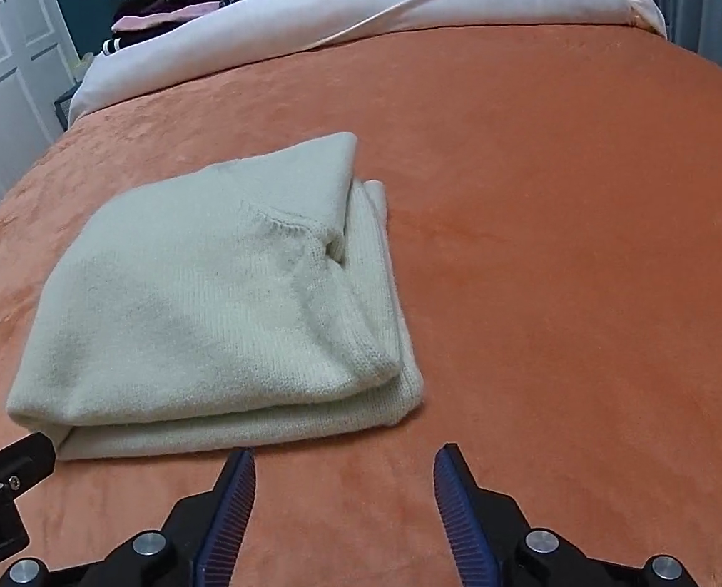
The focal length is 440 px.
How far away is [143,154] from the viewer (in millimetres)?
599

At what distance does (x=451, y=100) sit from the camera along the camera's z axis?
1.827 feet

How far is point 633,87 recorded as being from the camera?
0.607 metres

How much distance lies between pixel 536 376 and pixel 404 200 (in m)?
0.204

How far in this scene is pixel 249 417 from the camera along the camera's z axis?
225 mm

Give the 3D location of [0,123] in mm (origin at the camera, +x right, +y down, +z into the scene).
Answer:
(-1360, -719, 1182)

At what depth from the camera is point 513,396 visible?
0.234 metres

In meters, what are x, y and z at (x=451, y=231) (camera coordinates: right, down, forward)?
(0.072, -0.050, 0.346)

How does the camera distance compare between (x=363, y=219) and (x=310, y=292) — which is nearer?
(x=310, y=292)

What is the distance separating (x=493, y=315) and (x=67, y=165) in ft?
2.570

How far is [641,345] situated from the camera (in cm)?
24.4

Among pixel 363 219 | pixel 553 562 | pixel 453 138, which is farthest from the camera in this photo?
pixel 453 138

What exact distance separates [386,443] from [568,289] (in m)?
0.168

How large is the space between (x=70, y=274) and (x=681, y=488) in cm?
39.8

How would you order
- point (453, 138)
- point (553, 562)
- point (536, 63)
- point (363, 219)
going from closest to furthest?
point (553, 562), point (363, 219), point (453, 138), point (536, 63)

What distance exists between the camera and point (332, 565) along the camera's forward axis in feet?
0.588

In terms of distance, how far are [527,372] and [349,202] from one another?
6.79 inches

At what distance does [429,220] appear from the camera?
0.359 metres

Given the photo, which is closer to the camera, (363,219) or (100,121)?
(363,219)

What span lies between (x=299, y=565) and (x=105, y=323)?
7.14 inches

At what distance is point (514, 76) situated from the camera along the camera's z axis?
2.064 ft

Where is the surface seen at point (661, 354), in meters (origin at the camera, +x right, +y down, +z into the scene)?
(0.195, 0.032, 0.236)

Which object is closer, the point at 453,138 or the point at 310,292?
the point at 310,292
